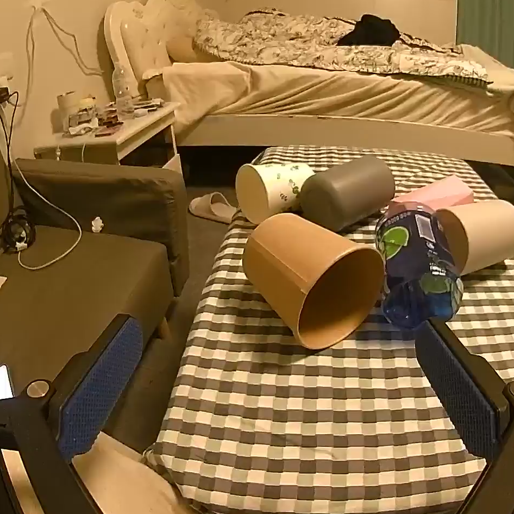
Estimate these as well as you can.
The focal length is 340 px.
* **pixel of the checked table:** <318, 406>
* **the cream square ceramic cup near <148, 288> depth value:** not visible
* **dark sofa pixel:** <19, 287>
* **cluttered nightstand (x, y):** <121, 132>
* **tan cup in view:** Y
